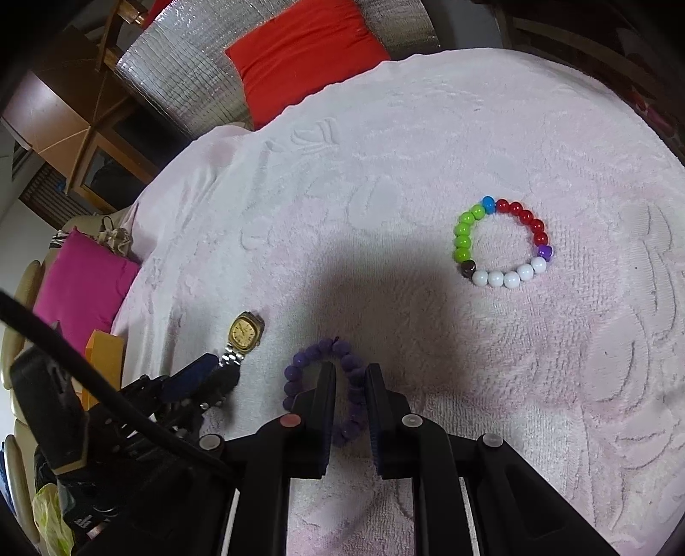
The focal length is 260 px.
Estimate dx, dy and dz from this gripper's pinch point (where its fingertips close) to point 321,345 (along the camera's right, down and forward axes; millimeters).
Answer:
(-16, -10, 23)

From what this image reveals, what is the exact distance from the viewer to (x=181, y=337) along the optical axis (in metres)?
0.240

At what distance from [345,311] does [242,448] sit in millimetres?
103

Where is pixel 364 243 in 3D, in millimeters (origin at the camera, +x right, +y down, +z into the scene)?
(12, -38, 173)

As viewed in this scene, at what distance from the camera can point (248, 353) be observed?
0.180 m

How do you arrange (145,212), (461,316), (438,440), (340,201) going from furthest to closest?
(145,212)
(340,201)
(461,316)
(438,440)

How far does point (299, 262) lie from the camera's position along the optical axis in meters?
0.192

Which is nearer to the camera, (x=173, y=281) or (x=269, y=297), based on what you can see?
(x=269, y=297)

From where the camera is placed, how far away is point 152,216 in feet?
1.706

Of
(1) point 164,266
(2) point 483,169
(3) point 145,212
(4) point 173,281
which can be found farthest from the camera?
(3) point 145,212

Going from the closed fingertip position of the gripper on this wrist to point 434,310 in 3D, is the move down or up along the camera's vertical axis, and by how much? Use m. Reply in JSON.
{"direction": "up", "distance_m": 0.031}

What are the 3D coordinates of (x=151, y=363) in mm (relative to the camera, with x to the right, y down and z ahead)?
(-257, 83, 269)

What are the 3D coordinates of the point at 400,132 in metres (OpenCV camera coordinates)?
(0.052, -0.161, 0.211)

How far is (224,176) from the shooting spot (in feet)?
1.359

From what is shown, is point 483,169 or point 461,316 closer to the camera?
point 461,316

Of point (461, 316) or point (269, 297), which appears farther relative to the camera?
point (269, 297)

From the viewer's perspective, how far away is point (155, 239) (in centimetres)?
55.8

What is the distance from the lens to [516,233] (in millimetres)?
132

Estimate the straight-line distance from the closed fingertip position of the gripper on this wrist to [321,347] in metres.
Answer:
0.029

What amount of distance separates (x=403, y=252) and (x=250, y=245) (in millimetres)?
147

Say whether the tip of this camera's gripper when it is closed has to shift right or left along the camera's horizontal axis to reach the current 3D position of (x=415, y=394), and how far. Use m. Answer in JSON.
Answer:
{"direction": "right", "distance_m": 0.033}

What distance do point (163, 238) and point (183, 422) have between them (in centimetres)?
51.0

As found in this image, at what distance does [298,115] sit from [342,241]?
14.12 inches

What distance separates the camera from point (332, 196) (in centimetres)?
20.8

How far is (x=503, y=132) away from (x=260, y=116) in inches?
25.10

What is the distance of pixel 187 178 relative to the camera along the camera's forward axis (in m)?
0.458

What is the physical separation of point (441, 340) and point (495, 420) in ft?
0.164
